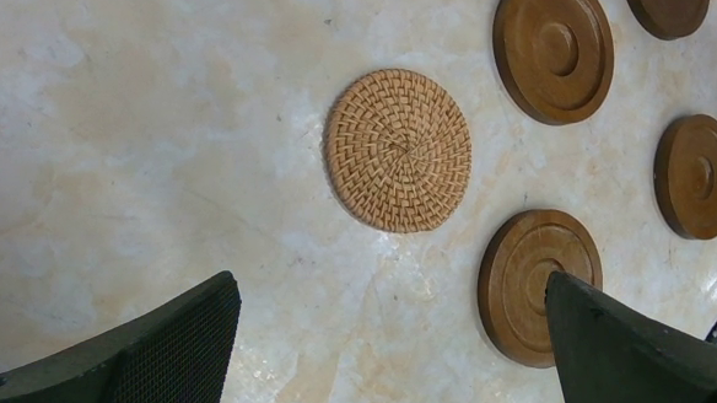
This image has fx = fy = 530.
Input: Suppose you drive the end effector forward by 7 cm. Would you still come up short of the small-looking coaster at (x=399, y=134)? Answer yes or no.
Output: Yes
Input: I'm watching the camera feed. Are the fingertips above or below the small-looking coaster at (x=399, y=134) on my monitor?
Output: The fingertips appear below the small-looking coaster at (x=399, y=134) in the photo.
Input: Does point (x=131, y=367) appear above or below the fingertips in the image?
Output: Point (x=131, y=367) appears below the fingertips in the image.
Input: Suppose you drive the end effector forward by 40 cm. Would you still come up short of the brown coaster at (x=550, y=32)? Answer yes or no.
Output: No
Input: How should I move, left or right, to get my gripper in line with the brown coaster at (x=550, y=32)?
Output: Right, judging by the image.
